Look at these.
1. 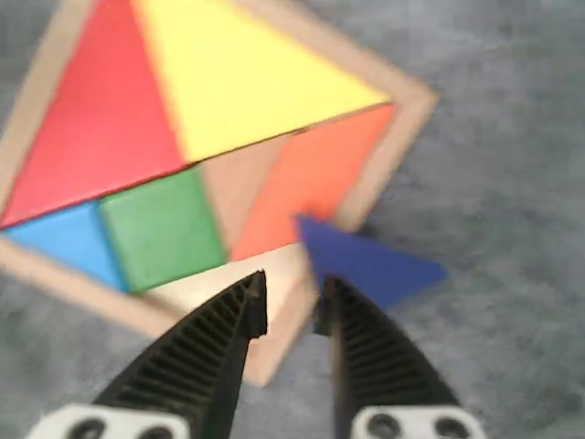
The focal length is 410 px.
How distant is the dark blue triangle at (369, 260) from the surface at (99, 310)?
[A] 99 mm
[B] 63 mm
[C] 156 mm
A

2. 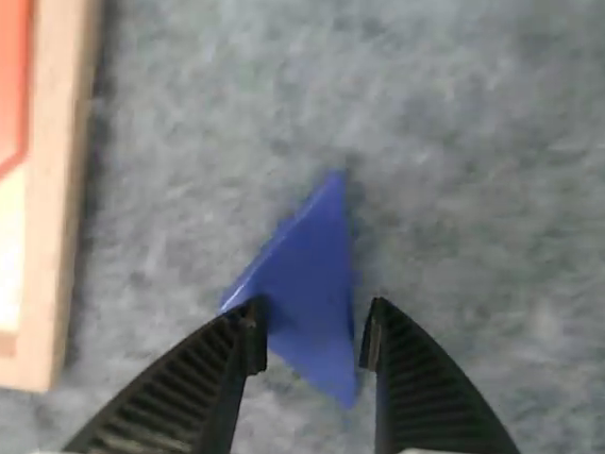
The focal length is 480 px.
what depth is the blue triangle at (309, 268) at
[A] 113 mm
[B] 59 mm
A

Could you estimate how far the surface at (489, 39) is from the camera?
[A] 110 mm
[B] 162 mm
A

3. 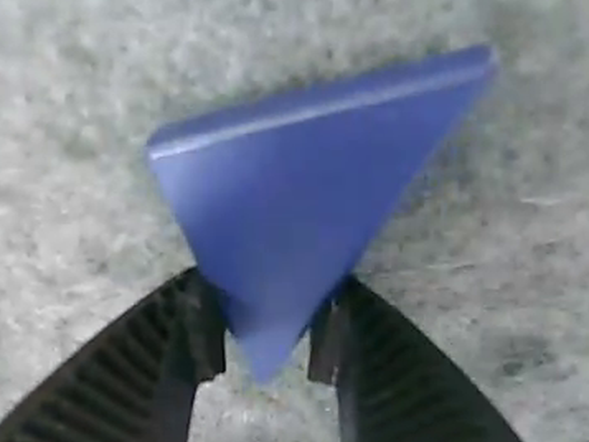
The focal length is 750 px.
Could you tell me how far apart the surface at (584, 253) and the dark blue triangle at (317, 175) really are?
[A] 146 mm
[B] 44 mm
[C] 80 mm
B

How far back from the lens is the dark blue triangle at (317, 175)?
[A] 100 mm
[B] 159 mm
A

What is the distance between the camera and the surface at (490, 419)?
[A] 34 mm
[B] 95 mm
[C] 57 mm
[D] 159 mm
B

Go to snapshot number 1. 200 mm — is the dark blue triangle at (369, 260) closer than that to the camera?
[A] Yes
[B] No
A

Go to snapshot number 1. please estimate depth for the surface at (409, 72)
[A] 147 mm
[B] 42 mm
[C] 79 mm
A

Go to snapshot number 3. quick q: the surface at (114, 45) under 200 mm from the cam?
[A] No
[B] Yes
B

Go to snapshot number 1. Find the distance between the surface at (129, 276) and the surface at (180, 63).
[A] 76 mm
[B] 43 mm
A

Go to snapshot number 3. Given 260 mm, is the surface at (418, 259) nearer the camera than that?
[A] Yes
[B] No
A

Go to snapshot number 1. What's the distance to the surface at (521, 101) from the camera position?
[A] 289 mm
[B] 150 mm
B

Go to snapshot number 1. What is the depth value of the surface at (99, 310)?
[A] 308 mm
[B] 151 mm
B

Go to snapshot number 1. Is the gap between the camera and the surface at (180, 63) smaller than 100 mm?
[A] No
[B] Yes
A

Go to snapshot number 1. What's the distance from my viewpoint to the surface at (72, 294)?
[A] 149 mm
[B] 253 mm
A

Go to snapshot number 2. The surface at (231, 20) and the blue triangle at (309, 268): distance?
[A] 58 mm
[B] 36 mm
A

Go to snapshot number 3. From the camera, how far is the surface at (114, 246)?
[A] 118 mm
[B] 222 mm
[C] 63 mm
A

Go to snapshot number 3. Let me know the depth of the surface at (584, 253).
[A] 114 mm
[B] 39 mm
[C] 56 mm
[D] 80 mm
A

